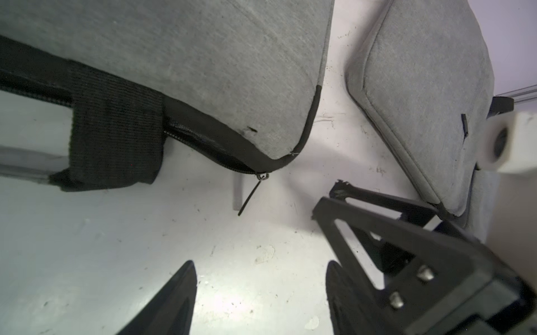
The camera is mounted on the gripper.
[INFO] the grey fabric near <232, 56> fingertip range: 12 cm.
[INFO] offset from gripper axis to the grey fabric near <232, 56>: Left 2 cm, up 9 cm.
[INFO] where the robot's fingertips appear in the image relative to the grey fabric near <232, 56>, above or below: Below.
